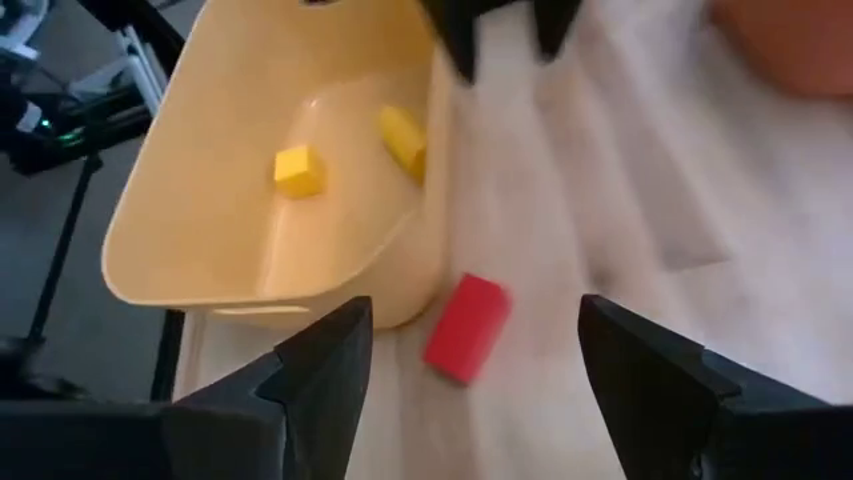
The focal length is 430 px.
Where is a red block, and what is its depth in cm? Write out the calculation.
Pixel: (465, 327)
Endpoints: (445, 374), (491, 281)
Size in pixels = √((491 − 445)² + (374 − 281)²) = 104 px
Physical size ≈ 6.1 cm
Depth = focal length × physical size ÷ size in pixels = 430 × 6.1 ÷ 104 = 25.2 cm
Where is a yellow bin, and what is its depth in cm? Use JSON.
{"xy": [200, 254], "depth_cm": 31.3}
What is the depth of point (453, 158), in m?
0.35
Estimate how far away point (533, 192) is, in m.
0.31
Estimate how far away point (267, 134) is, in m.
0.39
